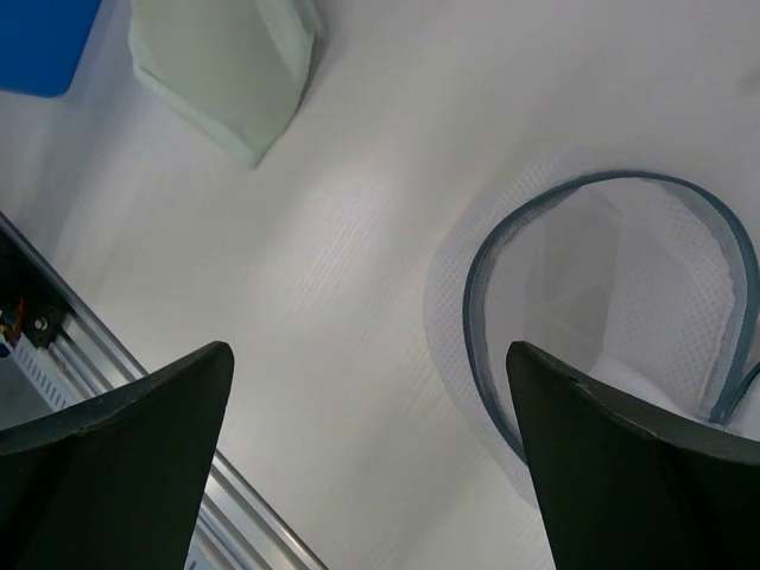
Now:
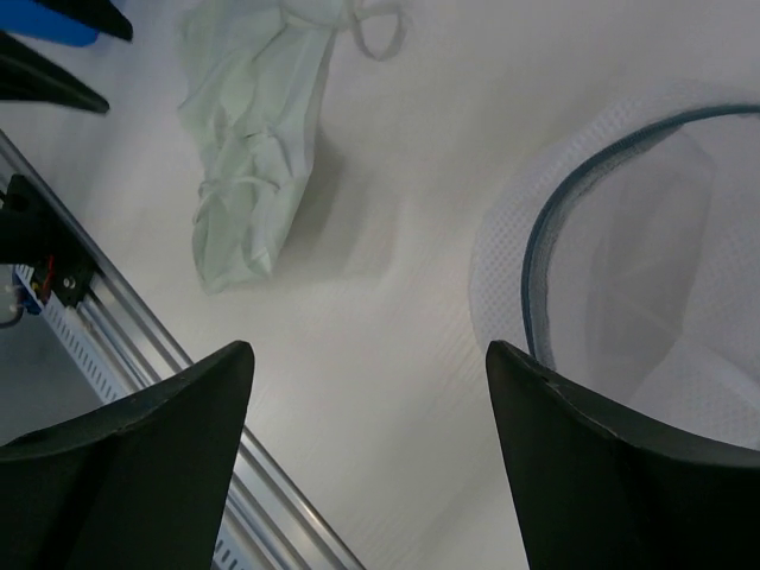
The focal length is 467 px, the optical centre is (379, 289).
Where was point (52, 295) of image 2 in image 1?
[22, 336]
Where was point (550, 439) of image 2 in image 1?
on the gripper
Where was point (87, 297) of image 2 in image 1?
[59, 338]
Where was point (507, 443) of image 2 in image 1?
on the gripper
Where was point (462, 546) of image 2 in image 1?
[431, 554]
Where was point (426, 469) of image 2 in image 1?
[395, 484]
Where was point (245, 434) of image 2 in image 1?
[222, 463]
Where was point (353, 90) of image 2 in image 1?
[315, 142]
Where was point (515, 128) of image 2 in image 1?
[459, 176]
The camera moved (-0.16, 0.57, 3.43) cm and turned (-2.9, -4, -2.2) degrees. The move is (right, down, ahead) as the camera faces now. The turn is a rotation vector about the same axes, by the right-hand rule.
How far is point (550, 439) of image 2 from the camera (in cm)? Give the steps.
Match in image 1: it moves with the camera, so can't triangulate
Depth by eye ≈ 9.7 cm
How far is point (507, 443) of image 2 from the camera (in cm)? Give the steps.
Match in image 1: it moves with the camera, so can't triangulate
Depth by eye ≈ 12.7 cm
